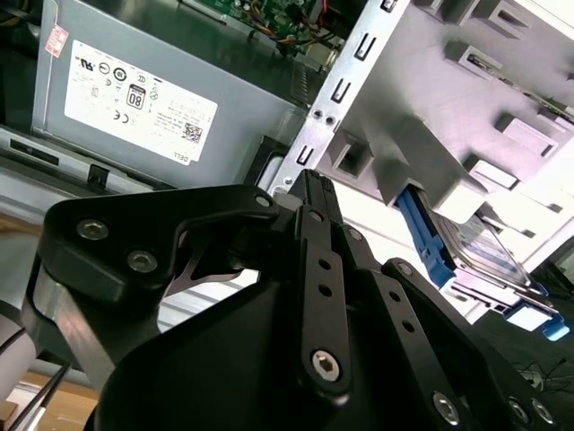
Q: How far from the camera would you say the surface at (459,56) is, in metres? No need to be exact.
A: 0.29 metres from the camera.
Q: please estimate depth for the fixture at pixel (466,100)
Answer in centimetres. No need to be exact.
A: 33 centimetres from the camera.
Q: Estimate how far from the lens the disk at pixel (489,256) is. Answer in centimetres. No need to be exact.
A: 29 centimetres or so.
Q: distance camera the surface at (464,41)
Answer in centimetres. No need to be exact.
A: Looks like 30 centimetres.
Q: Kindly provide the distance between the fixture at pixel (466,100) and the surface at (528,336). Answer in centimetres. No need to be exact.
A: 179 centimetres
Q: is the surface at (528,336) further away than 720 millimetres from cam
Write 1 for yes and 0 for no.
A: 1
